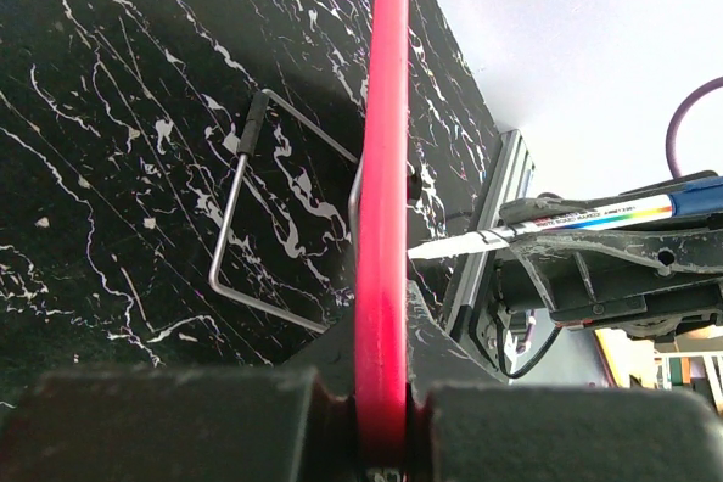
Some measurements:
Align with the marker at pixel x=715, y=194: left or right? right
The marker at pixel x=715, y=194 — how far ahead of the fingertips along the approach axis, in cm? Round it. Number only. 7
